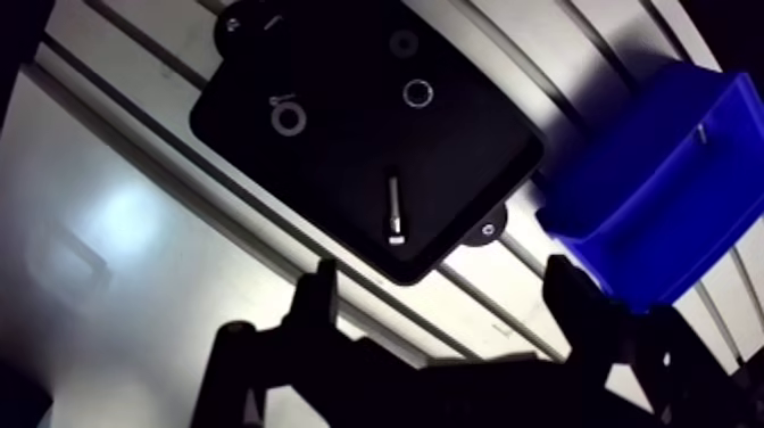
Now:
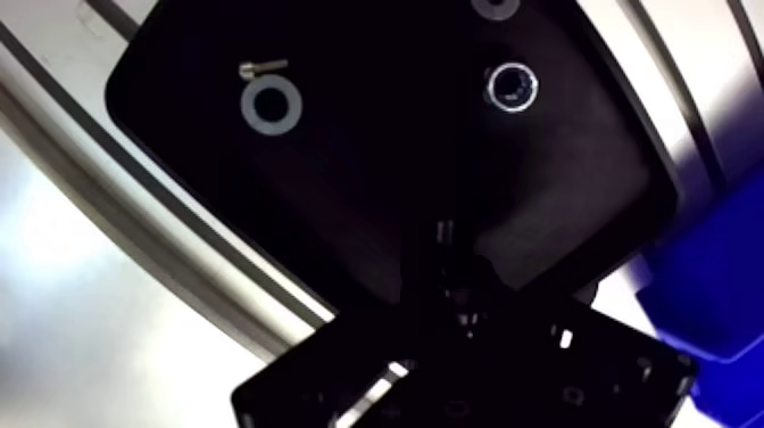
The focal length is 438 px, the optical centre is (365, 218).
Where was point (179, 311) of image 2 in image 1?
[237, 256]
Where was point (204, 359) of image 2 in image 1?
[254, 291]
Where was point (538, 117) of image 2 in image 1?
[441, 109]
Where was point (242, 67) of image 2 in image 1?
[271, 99]
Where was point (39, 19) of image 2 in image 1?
[133, 75]
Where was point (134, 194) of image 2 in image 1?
[205, 181]
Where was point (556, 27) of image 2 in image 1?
[443, 55]
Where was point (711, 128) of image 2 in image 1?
[570, 97]
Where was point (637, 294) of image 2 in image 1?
[536, 213]
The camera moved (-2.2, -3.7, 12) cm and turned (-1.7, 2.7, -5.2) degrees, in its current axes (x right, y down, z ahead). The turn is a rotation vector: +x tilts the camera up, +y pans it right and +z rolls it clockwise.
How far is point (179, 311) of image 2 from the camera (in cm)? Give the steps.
In image 1: (237, 256)
Lens distortion: too large to triangulate
Estimated depth: about 20.0 cm
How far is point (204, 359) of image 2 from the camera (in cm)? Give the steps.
In image 1: (254, 291)
Lens distortion: too large to triangulate
Estimated depth: about 21.6 cm
